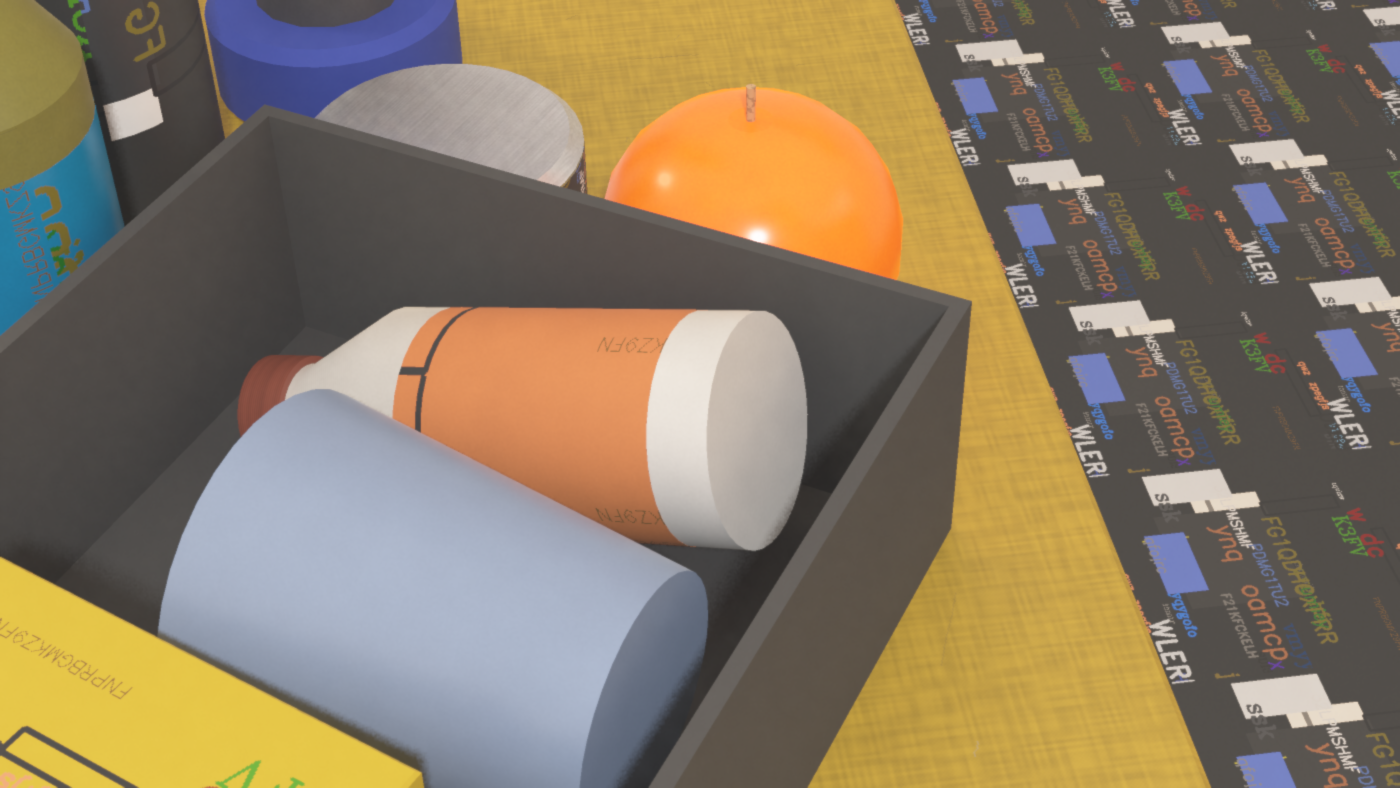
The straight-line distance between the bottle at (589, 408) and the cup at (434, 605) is 7.4 centimetres.
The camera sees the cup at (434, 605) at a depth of 42.0 centimetres.
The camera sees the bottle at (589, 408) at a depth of 47.7 centimetres.
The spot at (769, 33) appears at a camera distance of 72.4 centimetres.
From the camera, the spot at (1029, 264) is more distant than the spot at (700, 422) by 169.9 centimetres.
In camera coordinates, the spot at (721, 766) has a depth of 41.0 centimetres.
